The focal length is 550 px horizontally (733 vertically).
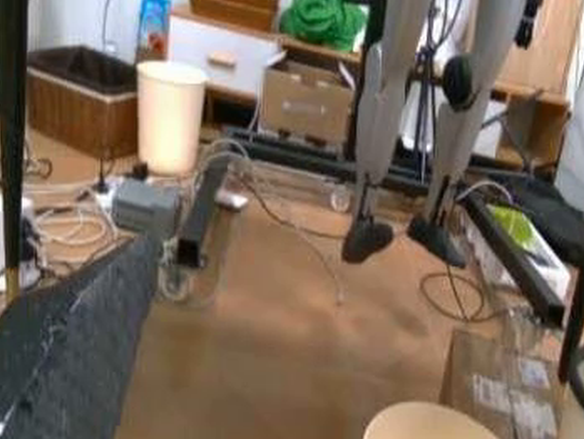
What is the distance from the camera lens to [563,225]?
2056 mm

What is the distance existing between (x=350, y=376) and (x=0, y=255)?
2.709ft

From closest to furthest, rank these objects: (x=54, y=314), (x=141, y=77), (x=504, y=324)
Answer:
(x=54, y=314)
(x=504, y=324)
(x=141, y=77)

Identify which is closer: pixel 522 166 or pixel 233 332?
pixel 233 332

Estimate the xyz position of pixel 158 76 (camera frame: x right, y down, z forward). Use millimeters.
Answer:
(-451, -365, 1892)

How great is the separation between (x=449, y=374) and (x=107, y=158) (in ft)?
4.787

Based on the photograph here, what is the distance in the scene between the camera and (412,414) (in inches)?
29.93

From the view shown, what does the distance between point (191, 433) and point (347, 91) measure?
4.418ft

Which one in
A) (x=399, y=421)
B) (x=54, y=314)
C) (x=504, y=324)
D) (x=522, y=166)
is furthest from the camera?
(x=522, y=166)

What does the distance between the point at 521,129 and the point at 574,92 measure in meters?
0.254

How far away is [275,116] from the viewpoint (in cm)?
217.4

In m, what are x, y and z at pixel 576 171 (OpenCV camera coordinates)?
(1.224, -0.154, 2.239)

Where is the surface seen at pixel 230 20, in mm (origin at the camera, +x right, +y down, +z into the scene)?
(-252, -619, 2299)

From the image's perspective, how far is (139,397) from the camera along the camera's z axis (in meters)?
1.086

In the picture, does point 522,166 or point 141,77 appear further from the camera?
point 522,166

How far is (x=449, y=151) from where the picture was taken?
1333mm

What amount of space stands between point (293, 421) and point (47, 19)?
2.133 m

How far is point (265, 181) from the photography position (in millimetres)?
2119

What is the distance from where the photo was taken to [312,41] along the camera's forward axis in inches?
90.31

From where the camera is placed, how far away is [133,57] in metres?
2.636

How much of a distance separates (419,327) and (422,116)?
100.3 cm

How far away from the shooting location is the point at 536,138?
2.445 metres

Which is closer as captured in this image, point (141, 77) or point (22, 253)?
point (22, 253)
